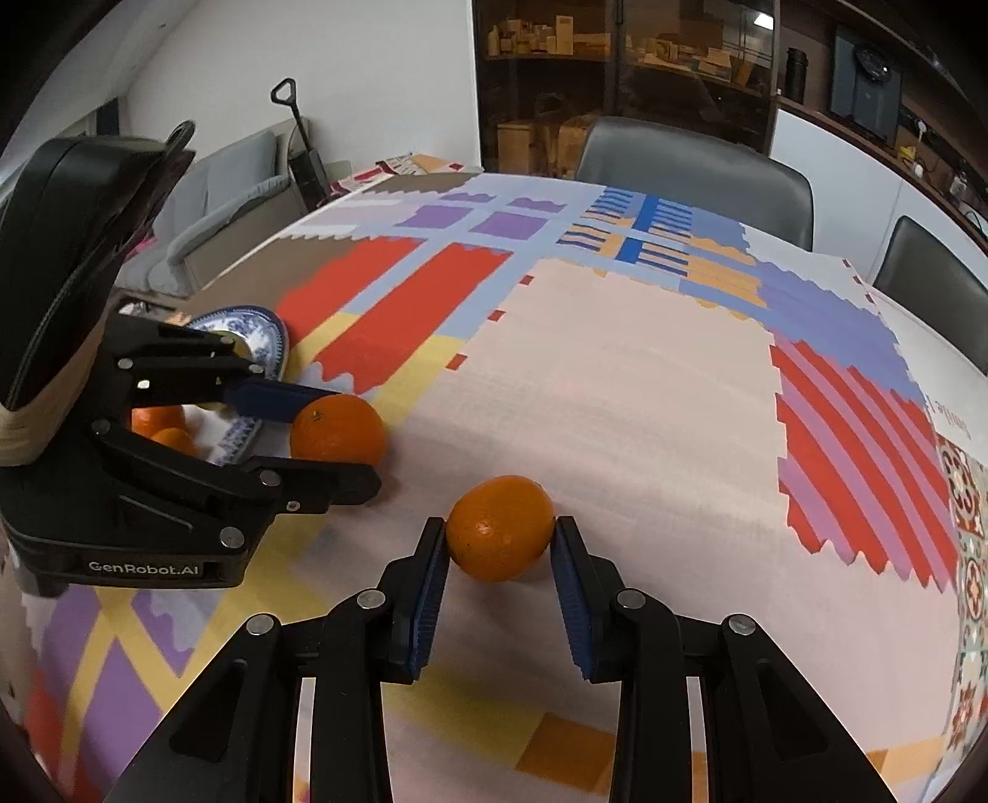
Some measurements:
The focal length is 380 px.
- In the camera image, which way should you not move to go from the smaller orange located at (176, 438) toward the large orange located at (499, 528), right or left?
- Left
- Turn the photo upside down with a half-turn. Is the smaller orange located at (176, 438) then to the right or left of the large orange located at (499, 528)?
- Right
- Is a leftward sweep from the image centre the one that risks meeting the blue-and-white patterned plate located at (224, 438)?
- Yes
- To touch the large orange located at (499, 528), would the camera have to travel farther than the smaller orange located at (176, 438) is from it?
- No
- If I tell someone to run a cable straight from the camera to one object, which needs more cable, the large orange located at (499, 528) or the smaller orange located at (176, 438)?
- The smaller orange
